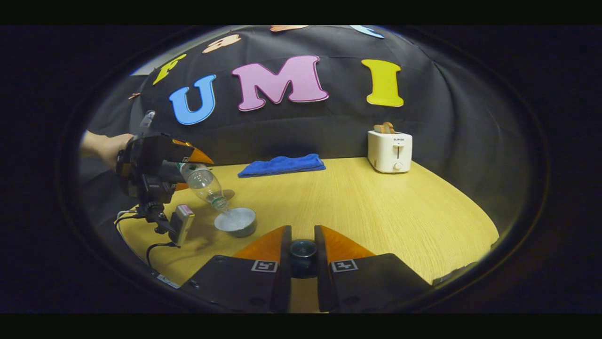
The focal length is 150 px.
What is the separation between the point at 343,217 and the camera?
0.290m

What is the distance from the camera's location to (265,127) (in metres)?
0.604

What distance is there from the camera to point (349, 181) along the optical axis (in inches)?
17.66

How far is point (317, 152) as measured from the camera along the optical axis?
65.7 cm

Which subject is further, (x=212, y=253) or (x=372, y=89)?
(x=372, y=89)

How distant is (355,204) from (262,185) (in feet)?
1.020

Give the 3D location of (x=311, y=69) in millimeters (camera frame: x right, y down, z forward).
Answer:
(35, -460, 456)

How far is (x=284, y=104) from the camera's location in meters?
0.544

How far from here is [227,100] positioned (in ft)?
1.750

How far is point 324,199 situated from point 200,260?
0.325 m

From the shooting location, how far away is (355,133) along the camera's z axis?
1.932 feet

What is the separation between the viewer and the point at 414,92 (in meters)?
0.427

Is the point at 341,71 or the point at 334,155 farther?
the point at 334,155

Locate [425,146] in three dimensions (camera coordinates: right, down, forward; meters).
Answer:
(0.619, -0.154, 0.549)

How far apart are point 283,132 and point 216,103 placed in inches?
14.36

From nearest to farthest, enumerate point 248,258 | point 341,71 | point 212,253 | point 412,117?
point 248,258 < point 212,253 < point 341,71 < point 412,117

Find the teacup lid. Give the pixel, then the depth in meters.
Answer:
(303, 249), 0.102 meters

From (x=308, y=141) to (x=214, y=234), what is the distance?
52.7 centimetres
